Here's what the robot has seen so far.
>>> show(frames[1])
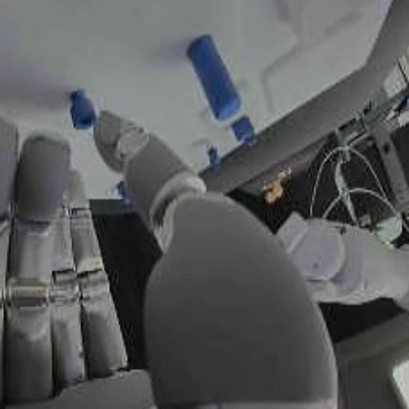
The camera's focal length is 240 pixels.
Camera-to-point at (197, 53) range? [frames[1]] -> 13 cm.
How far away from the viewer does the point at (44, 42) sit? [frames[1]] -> 8 cm.
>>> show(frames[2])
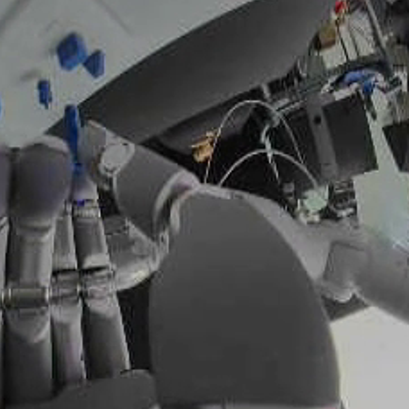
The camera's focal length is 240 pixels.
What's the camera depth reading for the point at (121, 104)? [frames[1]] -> 16 cm.
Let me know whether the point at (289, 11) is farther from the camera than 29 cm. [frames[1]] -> No.
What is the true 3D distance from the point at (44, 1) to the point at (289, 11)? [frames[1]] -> 16 cm.
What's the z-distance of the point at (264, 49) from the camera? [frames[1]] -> 19 cm.
